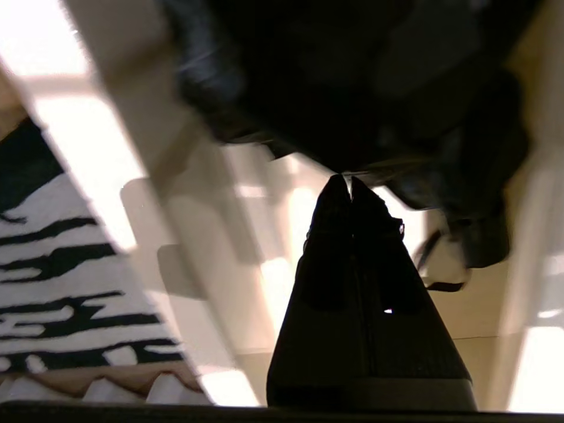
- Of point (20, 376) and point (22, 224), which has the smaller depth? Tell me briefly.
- point (22, 224)
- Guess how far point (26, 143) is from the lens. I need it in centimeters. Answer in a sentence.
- It's about 59.9 centimeters away.
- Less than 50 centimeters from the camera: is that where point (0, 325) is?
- no
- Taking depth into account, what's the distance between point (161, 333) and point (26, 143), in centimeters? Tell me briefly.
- Estimated: 45.2 centimeters.
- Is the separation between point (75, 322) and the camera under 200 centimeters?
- yes
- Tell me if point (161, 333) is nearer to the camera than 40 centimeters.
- no
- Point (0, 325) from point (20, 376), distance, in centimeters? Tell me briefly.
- Looks like 20.1 centimeters.
